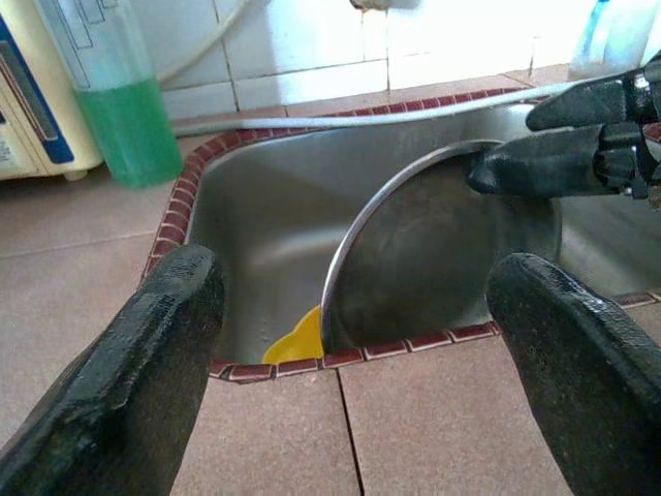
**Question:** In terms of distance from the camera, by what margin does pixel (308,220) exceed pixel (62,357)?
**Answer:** 29.8 cm

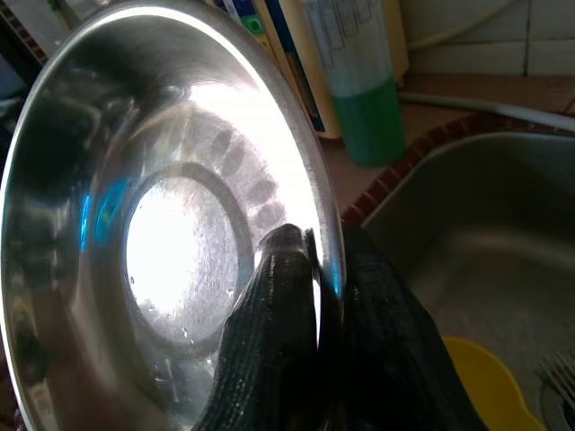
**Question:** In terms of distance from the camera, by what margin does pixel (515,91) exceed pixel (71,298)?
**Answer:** 19.0 cm

